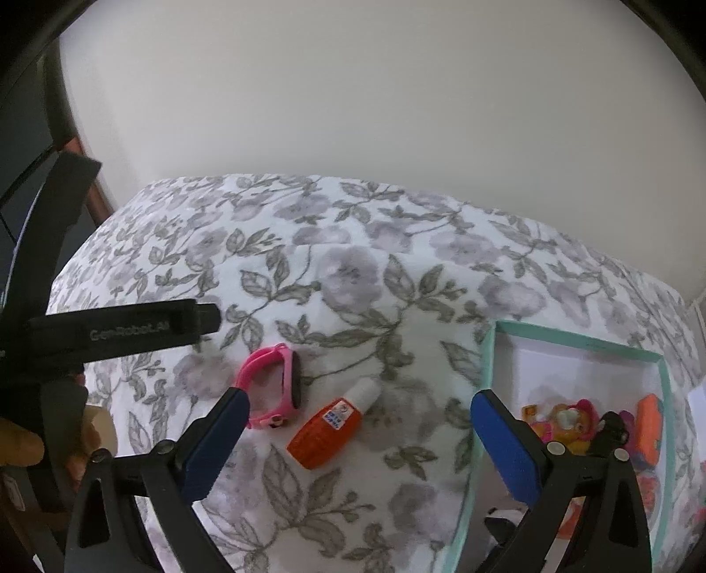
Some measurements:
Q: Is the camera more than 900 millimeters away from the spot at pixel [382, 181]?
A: No.
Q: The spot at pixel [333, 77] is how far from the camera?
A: About 27.6 centimeters.
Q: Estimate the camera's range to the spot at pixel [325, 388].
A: About 19.3 centimeters.
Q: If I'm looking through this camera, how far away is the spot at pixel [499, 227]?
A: About 29.2 centimeters.
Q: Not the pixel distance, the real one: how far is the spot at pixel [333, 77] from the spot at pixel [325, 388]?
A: About 39.2 centimeters.
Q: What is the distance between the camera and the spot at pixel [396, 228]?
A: About 29.6 centimeters.
